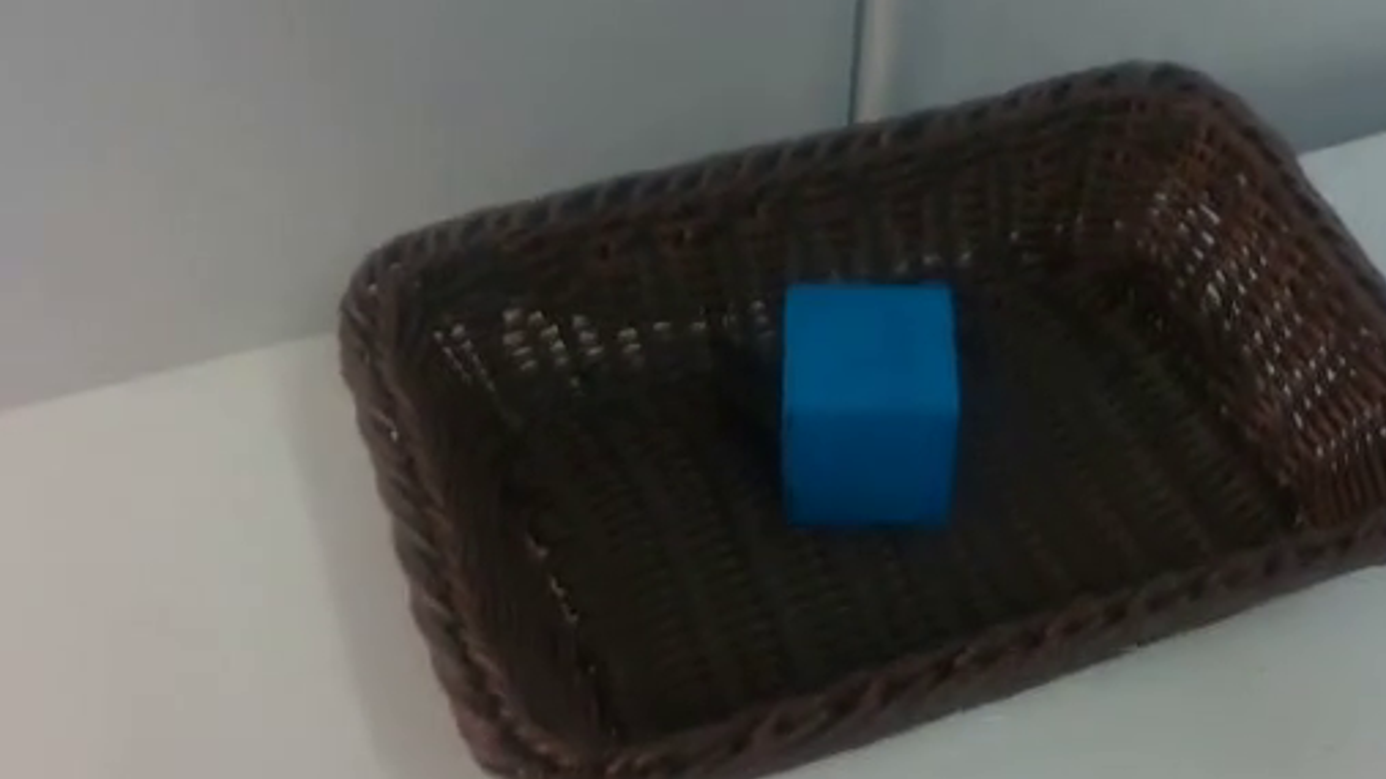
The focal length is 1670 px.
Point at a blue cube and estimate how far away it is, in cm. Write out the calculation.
Position in the image: (870, 367)
Endpoints: (870, 285), (870, 526)
Span in the image = 526 - 285 = 241 px
Actual span ≈ 7.0 cm
Distance from the camera = focal length × actual span / span in the image = 1670 × 7.0 / 241 = 48.5 cm
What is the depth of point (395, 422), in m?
0.445
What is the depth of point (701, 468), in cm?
51.3
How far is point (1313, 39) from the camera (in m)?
0.625
